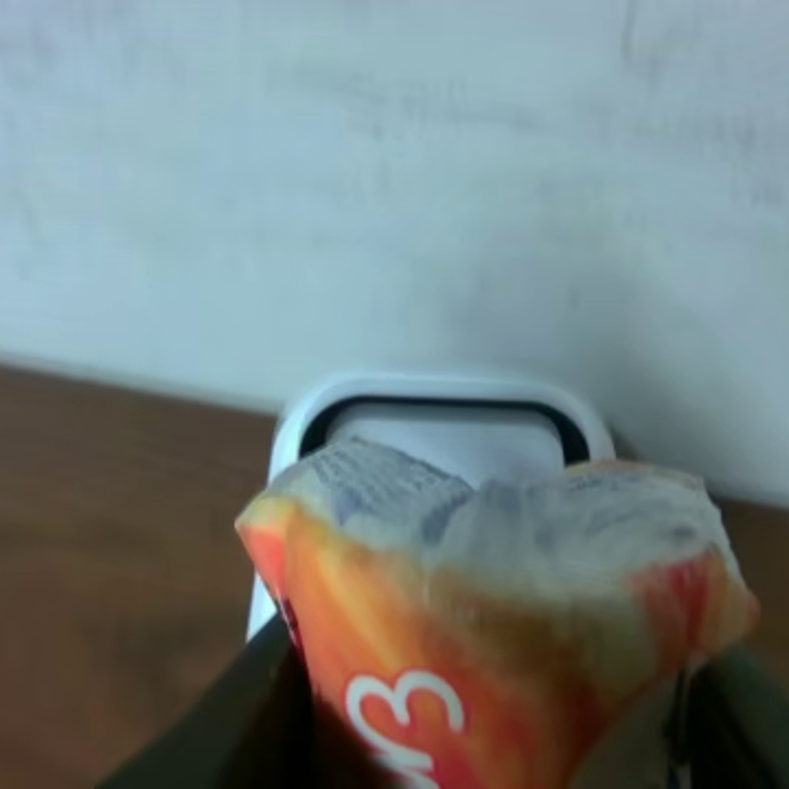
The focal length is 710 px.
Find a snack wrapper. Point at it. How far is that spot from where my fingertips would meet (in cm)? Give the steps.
Where the fingertips would meet: pixel (471, 652), depth ~ 9.5 cm
Snack wrapper: pixel (507, 612), depth ~ 6.4 cm
Forward = object depth - fingertip depth = 6.4 - 9.5 = -3.1 cm
Right of the fingertips ~ 0.3 cm
Down from the fingertips ~ -1.5 cm
Total distance = sqrt(forward**2 + right**2 + down**2) = sqrt((-3.1)**2 + 0.3**2 + (-1.5)**2) = 3.5 cm
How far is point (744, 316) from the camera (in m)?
0.212
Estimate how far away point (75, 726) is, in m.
0.214
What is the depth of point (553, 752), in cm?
6.4
